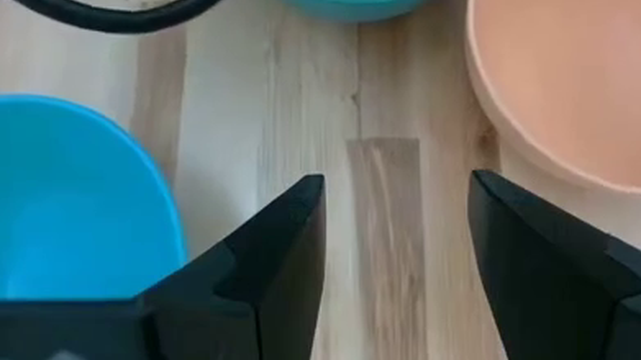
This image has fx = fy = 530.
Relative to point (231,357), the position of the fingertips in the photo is higher.
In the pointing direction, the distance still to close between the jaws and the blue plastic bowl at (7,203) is 125 mm.
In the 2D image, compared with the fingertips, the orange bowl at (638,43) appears higher.
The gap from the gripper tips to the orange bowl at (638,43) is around 253 mm.
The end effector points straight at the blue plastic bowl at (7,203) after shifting 174 mm left and 77 mm down.
